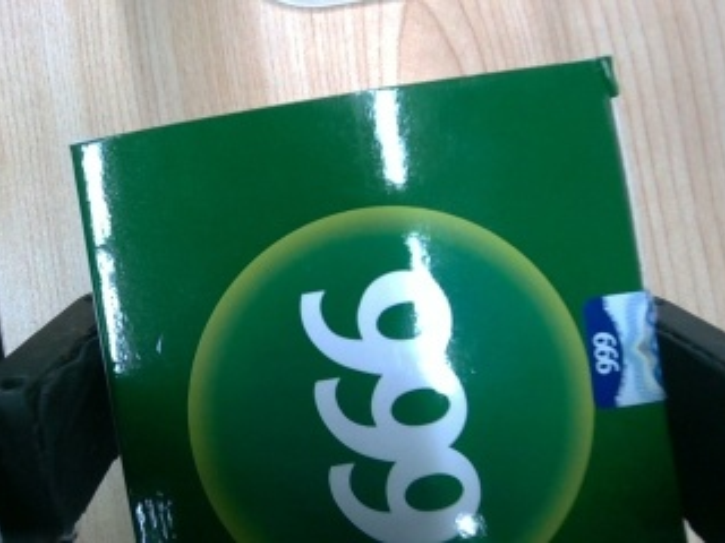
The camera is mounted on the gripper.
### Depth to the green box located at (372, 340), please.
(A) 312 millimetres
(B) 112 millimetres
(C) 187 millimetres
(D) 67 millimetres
D

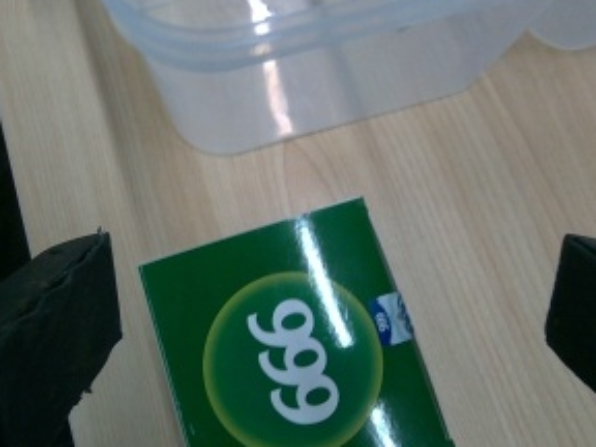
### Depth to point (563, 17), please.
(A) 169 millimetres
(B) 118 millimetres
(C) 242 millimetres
C

